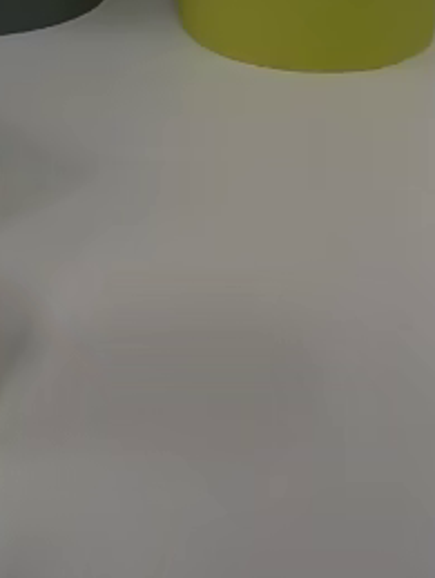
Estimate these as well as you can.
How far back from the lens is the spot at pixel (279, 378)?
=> Depth: 0.293 m.
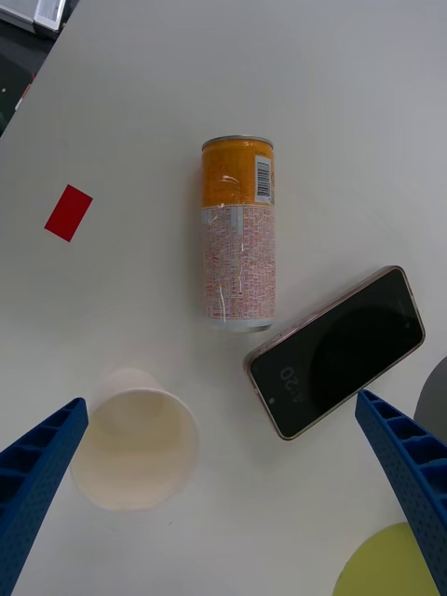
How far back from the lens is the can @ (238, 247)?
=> Depth: 0.247 m.
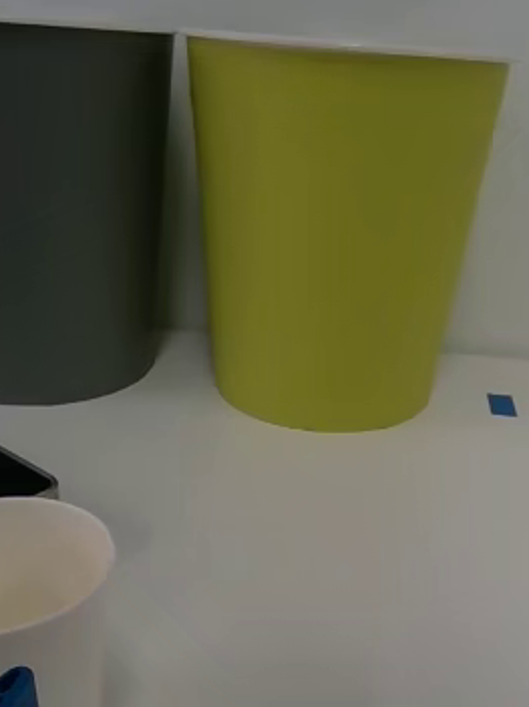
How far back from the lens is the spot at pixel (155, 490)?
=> Depth: 0.440 m.
